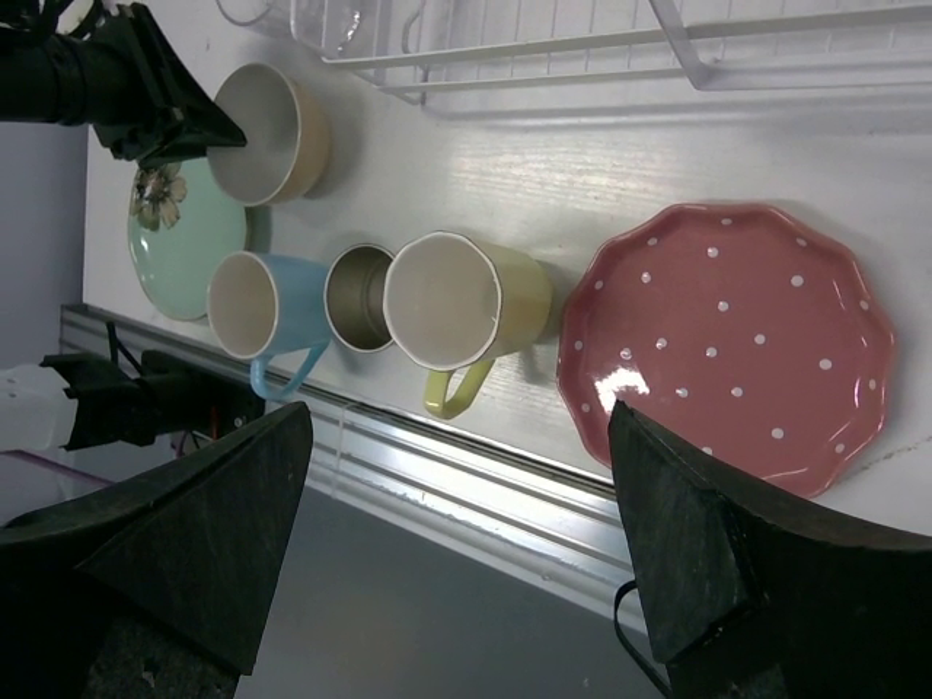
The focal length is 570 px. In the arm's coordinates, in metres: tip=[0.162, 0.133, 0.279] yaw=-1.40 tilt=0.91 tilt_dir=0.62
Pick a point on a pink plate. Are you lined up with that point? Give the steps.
Pink plate: pixel (728, 342)
Going straight down, the gripper lands at: (672, 344)
Offset right in the image: about 0.034 m
Offset up in the image: about 0.003 m
Image right, in the arm's axes = (cos(yaw), sin(yaw)) = (cos(-1.40), sin(-1.40)) = (0.170, -0.985)
Image up, in the arm's axes = (-sin(yaw), cos(yaw)) = (0.985, 0.170)
Move = offset right * image right + offset up * image up = 0.034 * (0.170, -0.985) + 0.003 * (0.985, 0.170) = (0.009, -0.033) m
New position = tip + move = (0.162, 0.133) + (0.009, -0.033) = (0.171, 0.100) m
Distance to move = sqrt(0.009^2 + (-0.033)^2) = 0.034 m
Lined up (within 0.02 m)? 0.034 >= 0.02, so no
